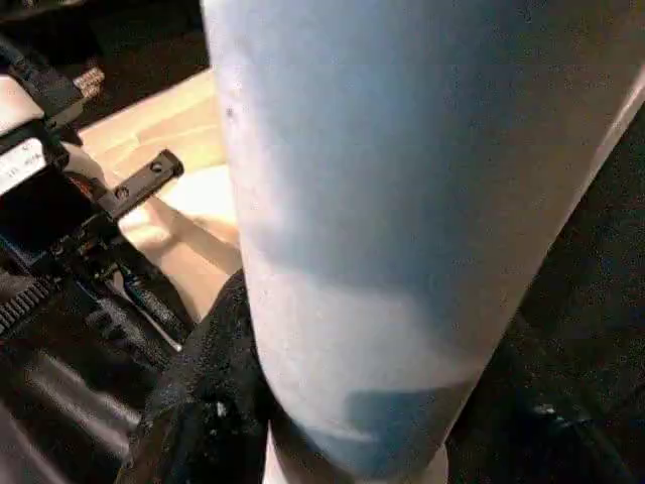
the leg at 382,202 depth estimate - 4.3 centimetres
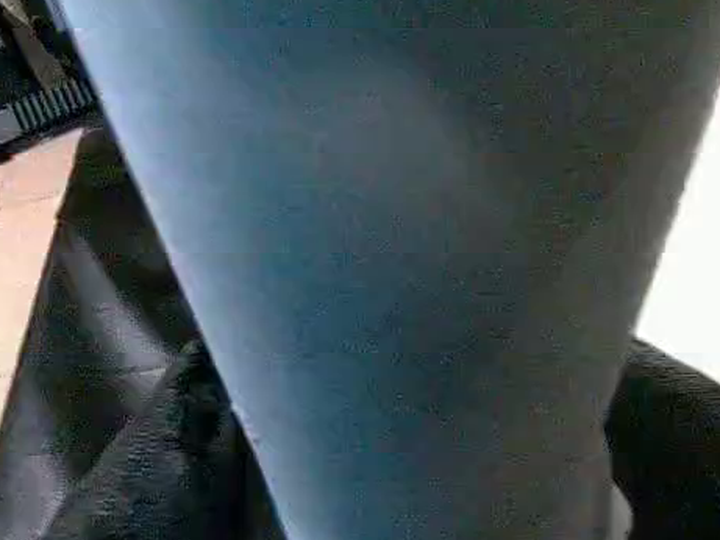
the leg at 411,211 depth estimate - 4.1 centimetres
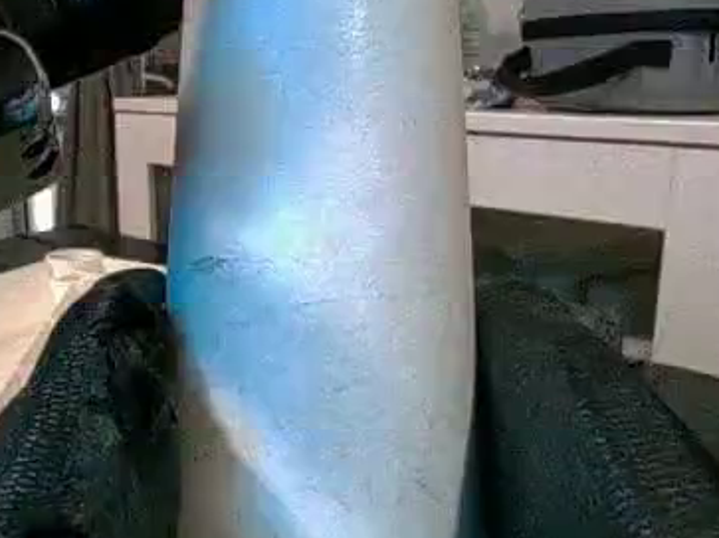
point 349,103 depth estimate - 9.4 centimetres
